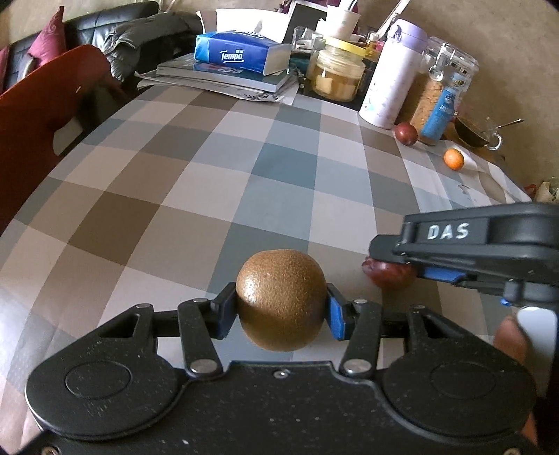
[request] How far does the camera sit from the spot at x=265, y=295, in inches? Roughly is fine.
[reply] 5
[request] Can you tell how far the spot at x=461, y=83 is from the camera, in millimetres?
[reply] 301
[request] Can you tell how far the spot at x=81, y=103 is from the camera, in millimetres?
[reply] 285
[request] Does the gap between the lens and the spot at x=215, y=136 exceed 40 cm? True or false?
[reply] false
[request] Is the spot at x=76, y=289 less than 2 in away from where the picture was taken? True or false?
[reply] false
